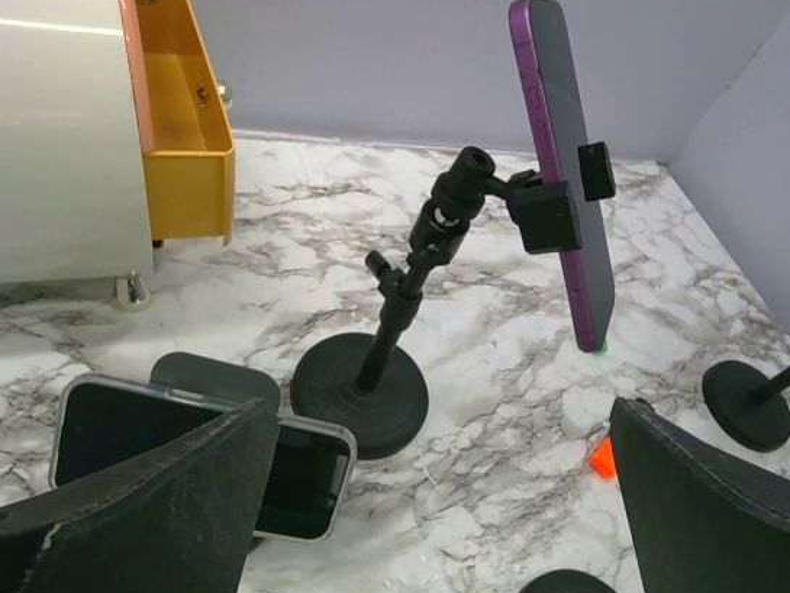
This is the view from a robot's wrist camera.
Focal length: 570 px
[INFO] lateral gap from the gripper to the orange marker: Right: 5.0 in
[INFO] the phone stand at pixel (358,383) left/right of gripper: Left
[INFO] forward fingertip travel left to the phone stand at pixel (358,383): 7.1 in
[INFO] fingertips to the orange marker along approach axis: 6.3 in
